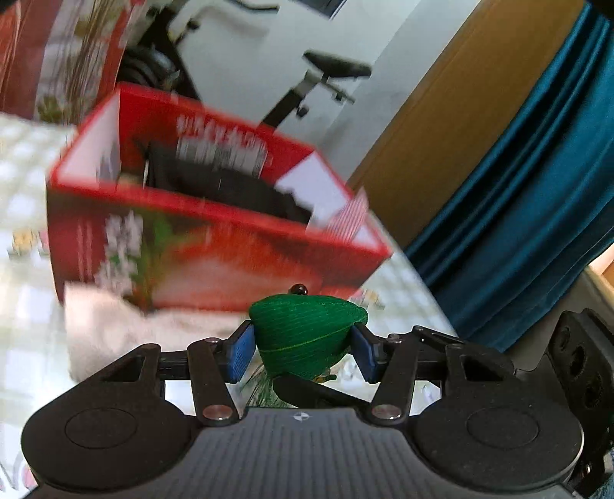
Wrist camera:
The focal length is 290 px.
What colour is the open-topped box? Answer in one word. Red
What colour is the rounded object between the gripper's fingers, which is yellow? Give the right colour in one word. Green
What's the distance to the red strawberry box seen at (215,246) from the camera position, in centimeters? Just the number. 19.9
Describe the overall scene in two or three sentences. A black robotic gripper holds a rounded object above a pale, flower-patterned surface. Behind it sits an open box with dark fabric inside and a cream cloth beside it. In the background are what looks like an exercise bike, a brown panel and a hanging curtain.
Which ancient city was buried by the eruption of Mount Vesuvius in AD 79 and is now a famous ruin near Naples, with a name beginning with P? The city was Pompeii.
